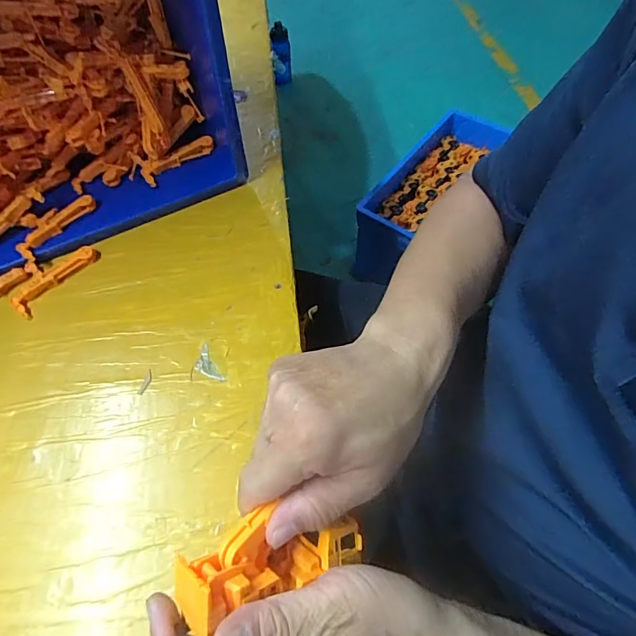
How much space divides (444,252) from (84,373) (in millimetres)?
338

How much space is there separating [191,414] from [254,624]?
0.666 ft

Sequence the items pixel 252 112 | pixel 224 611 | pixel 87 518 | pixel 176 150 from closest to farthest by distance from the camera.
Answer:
pixel 224 611
pixel 87 518
pixel 176 150
pixel 252 112

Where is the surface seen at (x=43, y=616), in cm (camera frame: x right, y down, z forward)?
(-19.7, 21.3, 30.6)

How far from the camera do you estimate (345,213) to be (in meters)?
1.390

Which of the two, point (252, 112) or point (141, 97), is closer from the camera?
point (141, 97)

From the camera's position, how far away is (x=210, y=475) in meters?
0.355

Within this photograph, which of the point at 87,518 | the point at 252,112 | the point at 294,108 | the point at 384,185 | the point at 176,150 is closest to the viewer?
the point at 87,518

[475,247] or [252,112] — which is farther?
[252,112]

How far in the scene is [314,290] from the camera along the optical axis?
0.567 metres

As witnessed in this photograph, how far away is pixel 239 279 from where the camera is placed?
0.451 metres

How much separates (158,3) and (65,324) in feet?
1.205

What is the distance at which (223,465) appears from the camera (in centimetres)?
35.9

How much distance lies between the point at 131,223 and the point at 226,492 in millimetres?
321

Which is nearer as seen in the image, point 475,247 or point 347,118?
point 475,247

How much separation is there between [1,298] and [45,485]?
21.4 centimetres

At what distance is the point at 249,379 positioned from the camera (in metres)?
0.395

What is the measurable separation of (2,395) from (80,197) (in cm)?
23.0

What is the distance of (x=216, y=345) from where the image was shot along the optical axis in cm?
41.2

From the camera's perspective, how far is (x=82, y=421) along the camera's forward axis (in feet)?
1.224

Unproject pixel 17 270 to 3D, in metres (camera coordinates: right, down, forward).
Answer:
(-0.326, -0.052, 0.441)

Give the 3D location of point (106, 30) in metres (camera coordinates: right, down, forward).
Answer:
(-0.221, -0.301, 0.418)

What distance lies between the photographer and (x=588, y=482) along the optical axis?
282 mm
